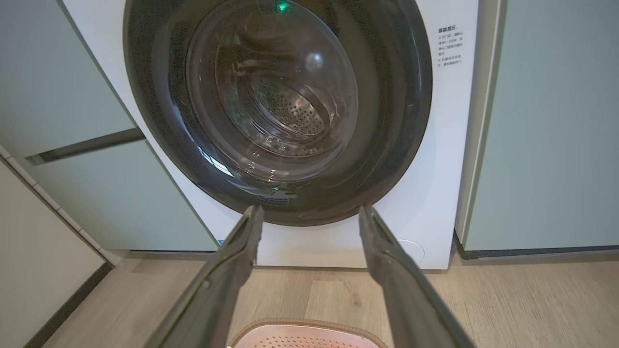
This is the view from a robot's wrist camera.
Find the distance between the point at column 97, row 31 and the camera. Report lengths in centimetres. Approx. 39.1cm.
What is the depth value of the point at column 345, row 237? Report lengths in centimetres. Approx. 56.0cm.
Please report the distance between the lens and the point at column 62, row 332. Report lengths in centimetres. Approx. 74.5cm.
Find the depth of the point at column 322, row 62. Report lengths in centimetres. Approx. 36.5cm.
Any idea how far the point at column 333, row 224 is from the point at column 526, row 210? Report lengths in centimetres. Approx. 37.9cm.
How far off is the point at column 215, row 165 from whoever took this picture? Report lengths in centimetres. Approx. 50.4cm.
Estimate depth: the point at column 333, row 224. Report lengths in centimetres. Approx. 54.0cm.
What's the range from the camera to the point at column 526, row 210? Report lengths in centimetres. Approx. 44.4cm.
